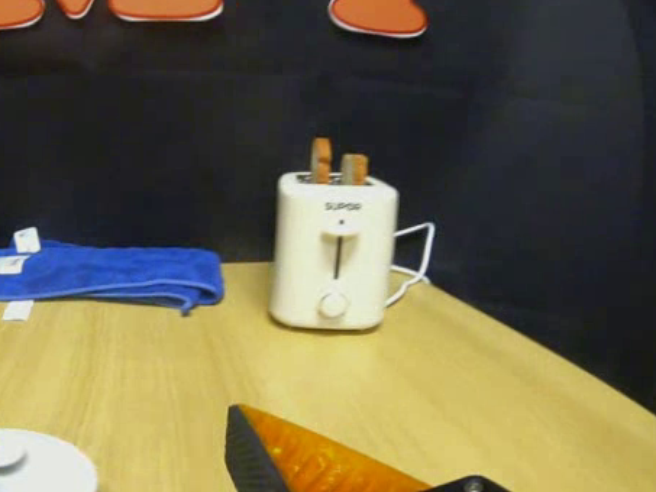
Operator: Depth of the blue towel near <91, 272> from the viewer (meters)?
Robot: 0.544
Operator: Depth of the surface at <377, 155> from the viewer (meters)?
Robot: 0.719
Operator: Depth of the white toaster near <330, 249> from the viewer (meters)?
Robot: 0.475
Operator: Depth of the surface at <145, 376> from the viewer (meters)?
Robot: 0.358
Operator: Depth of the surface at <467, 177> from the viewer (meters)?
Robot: 0.758
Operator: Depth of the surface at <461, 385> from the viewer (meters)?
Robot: 0.395
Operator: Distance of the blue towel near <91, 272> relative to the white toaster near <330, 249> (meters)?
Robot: 0.313
